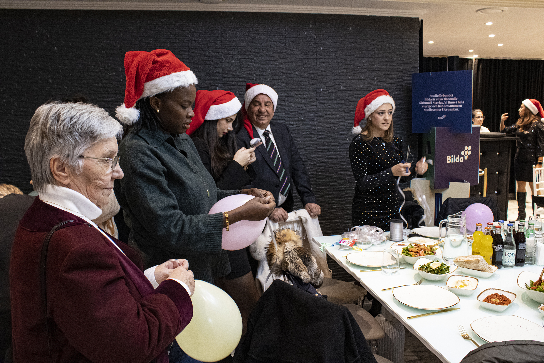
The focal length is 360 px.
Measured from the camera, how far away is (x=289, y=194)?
2.87m

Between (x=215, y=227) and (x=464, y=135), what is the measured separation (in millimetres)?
2789

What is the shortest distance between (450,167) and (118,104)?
3.08m

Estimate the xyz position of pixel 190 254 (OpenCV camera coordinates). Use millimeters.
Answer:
(-328, 290, 1450)

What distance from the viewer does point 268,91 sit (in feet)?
9.18

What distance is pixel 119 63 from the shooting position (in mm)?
3297

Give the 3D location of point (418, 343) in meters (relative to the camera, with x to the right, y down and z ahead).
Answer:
(1.04, 1.14, 2.55)

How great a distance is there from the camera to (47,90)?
3.24m

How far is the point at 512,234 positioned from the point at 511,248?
0.07 meters

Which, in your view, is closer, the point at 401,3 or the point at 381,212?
the point at 381,212

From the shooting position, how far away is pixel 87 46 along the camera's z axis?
3.25 m

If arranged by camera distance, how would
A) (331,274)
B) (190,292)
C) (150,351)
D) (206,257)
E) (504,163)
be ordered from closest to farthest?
(150,351) < (190,292) < (206,257) < (331,274) < (504,163)

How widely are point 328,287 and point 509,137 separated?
4534 millimetres

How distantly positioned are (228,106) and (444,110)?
2188 millimetres

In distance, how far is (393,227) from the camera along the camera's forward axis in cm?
229

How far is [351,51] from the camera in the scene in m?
3.71

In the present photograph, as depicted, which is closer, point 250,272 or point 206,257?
point 206,257

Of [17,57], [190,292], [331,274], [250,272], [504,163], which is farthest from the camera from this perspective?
[504,163]

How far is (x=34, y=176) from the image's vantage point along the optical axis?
2.69 ft

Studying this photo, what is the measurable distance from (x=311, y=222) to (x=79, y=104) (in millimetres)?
1959

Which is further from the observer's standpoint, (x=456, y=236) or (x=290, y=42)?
(x=290, y=42)

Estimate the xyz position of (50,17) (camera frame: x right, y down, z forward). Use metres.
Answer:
(-1.94, -1.44, 3.18)

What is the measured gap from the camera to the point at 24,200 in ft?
5.07
